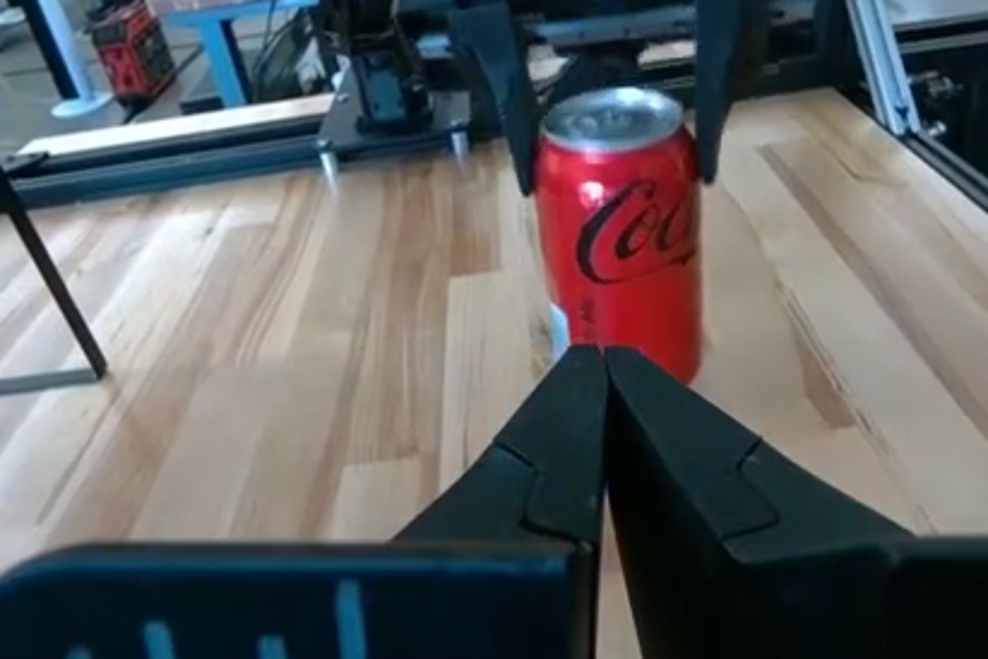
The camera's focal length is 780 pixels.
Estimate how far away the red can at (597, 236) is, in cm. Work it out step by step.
Real size ≈ 5.9 cm
Endpoints: (542, 238), (699, 234)
Apparent size = sqrt((699 - 542)^2 + (238 - 234)^2) = 157 px
Distance from the camera = focal length * real size / apparent size = 780 * 5.9 / 157 = 29.3 cm
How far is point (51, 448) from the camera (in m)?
0.380
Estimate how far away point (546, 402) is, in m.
0.085
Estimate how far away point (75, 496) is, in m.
0.350
